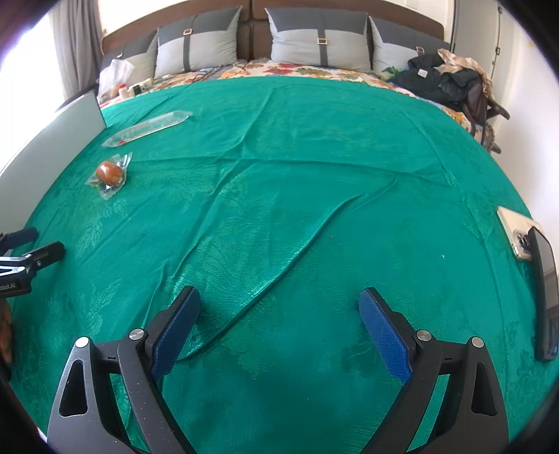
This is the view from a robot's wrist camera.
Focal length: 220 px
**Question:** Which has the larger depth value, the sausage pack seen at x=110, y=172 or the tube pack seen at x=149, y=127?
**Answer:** tube pack

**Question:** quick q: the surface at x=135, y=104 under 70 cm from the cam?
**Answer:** yep

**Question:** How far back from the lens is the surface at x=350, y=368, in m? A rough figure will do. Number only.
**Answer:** 0.09

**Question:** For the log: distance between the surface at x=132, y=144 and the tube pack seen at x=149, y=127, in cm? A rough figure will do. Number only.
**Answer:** 3

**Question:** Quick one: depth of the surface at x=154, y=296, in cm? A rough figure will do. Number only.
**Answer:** 11

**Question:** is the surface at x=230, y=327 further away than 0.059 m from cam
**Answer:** yep

